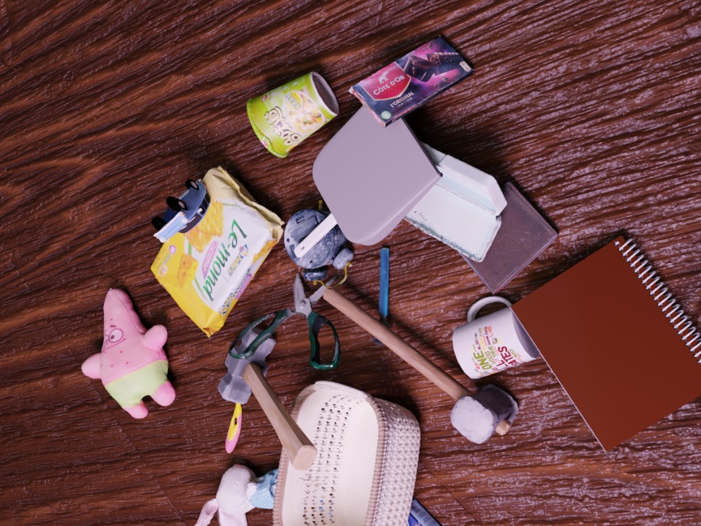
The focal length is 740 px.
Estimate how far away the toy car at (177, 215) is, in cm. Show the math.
Edges: (154, 235), (206, 190)
Real size across the view ≈ 10.2 cm
Size in the image = sqrt((206 - 154)^2 + (235 - 190)^2) = 69 px
Depth = focal length * real size / size in the image = 740 * 10.2 / 69 = 109.4 cm
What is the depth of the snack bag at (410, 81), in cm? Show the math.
Edges: (366, 107), (458, 52)
Real size across the view ≈ 14.2 cm
Size in the image = sqrt((458 - 366)^2 + (107 - 52)^2) = 107 px
Depth = focal length * real size / size in the image = 740 * 14.2 / 107 = 98.2 cm
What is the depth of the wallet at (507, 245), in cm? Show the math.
Edges: (470, 266), (535, 207)
Real size across the view ≈ 11.7 cm
Size in the image = sqrt((535 - 470)^2 + (266 - 207)^2) = 88 px
Depth = focal length * real size / size in the image = 740 * 11.7 / 88 = 98.4 cm
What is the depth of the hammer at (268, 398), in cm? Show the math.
Edges: (251, 328), (307, 469)
Real size across the view ≈ 21.9 cm
Size in the image = sqrt((307 - 251)^2 + (469 - 328)^2) = 152 px
Depth = focal length * real size / size in the image = 740 * 21.9 / 152 = 106.6 cm
